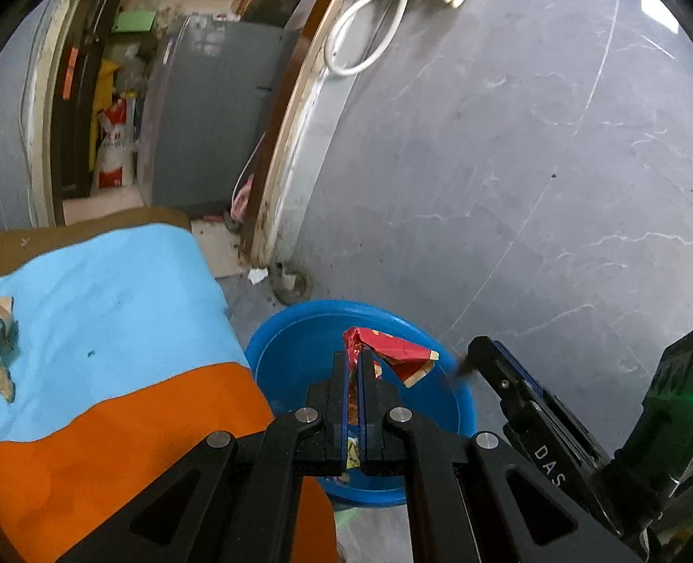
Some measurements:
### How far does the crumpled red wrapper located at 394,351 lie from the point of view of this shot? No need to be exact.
That's 13cm.

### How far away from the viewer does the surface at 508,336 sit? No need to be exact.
Approximately 51cm.

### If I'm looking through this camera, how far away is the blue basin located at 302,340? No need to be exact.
Looks like 37cm.

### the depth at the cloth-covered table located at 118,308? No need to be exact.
Maybe 13cm.

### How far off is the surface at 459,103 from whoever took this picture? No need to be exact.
That's 48cm.

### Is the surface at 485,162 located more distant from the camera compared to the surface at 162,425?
yes

